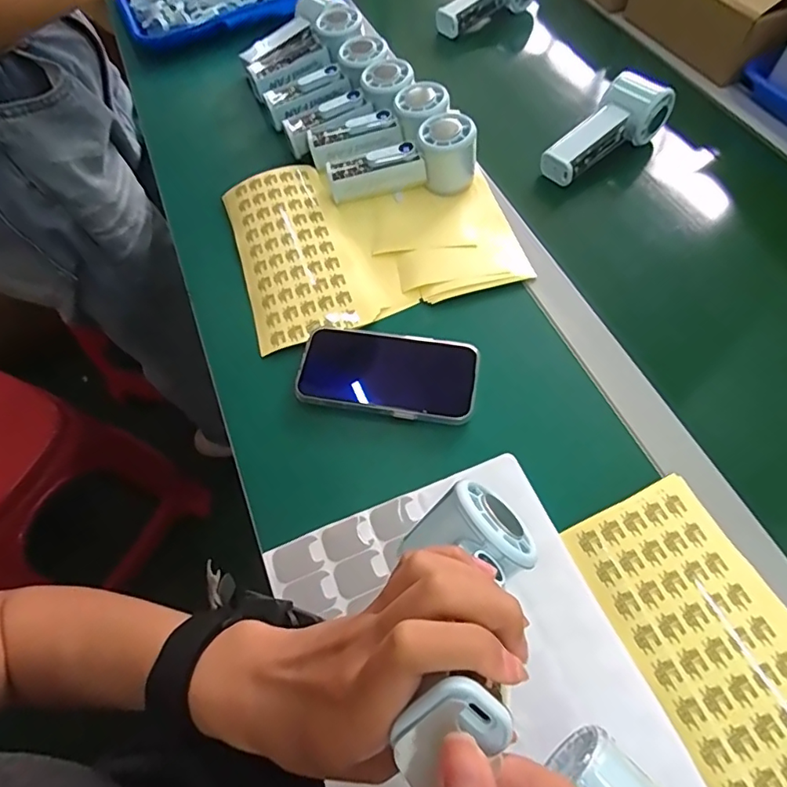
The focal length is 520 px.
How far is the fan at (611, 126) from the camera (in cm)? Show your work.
Edge pixels: (658, 83), (559, 186)
Real size across the line of sight ≈ 15.5 cm
Size in pixels = sqrt((658 - 559)^2 + (186 - 83)^2) = 143 px
Depth = focal length * real size / size in pixels = 520 * 15.5 / 143 = 56.4 cm
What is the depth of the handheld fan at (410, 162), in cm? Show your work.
Edge pixels: (330, 192), (477, 142)
Real size across the line of sight ≈ 15.8 cm
Size in pixels = sqrt((477 - 330)^2 + (192 - 142)^2) = 155 px
Depth = focal length * real size / size in pixels = 520 * 15.8 / 155 = 53.0 cm
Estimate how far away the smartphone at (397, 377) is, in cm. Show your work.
Edge pixels: (300, 364), (476, 386)
Real size across the line of sight ≈ 15.0 cm
Size in pixels = sqrt((476 - 300)^2 + (386 - 364)^2) = 177 px
Depth = focal length * real size / size in pixels = 520 * 15.0 / 177 = 44.1 cm
